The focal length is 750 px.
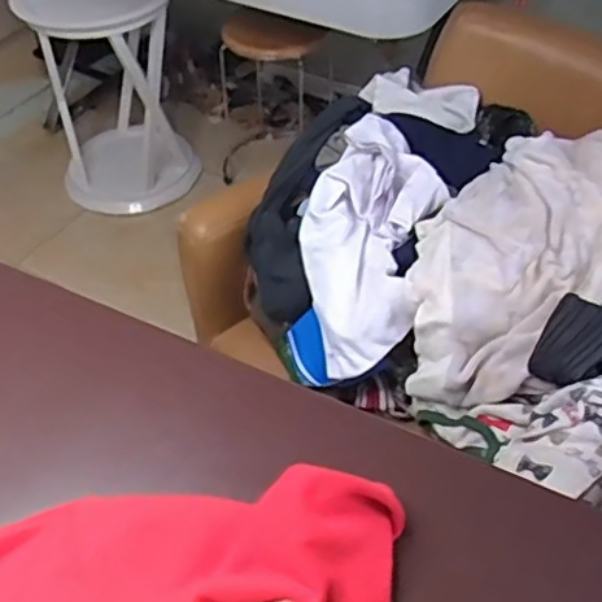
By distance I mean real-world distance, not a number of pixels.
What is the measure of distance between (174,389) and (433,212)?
18.32 inches

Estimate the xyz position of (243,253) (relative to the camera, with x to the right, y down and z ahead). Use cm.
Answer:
(-8.6, -7.0, 112.1)

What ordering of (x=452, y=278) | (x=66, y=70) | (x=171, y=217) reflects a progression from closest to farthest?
1. (x=452, y=278)
2. (x=171, y=217)
3. (x=66, y=70)

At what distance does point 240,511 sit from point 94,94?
2230mm

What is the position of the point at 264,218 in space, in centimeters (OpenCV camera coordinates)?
(-5.4, -11.7, 108.8)

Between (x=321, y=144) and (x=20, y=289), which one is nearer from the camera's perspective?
(x=20, y=289)

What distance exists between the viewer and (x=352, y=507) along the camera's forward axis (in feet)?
1.85

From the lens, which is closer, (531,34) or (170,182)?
(531,34)

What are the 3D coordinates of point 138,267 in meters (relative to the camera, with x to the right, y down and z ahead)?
(-0.431, -0.086, 1.983)

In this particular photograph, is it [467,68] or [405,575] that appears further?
[467,68]

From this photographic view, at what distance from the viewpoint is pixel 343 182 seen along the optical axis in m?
1.00

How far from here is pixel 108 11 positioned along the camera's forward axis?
1.81 m

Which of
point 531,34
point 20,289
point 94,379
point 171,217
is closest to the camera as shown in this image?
point 94,379

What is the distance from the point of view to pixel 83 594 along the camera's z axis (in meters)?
0.54

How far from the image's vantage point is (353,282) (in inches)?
39.40

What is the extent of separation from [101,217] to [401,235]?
124.0cm

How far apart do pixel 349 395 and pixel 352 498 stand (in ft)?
1.66

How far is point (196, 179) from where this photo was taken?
2141 mm

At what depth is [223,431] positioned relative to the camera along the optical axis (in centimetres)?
70.2

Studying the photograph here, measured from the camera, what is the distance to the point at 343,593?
0.54 metres

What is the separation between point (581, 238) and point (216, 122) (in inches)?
62.59

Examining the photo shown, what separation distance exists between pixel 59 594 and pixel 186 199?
166.8 cm

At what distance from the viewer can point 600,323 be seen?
0.88 metres
